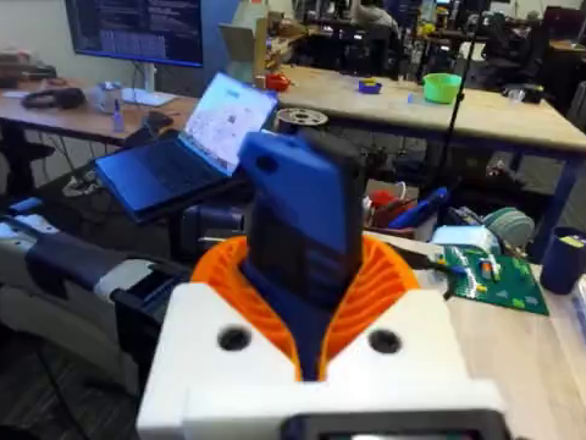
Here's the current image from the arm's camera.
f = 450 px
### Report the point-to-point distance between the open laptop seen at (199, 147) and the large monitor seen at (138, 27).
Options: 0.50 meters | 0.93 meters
0.93 meters

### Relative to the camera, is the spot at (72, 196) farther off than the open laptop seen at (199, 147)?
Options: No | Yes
Yes

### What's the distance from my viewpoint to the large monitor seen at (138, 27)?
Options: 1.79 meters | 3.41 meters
1.79 meters

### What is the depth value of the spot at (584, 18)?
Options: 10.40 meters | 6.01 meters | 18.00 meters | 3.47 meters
6.01 meters

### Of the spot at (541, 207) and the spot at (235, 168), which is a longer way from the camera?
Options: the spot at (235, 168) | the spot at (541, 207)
the spot at (541, 207)

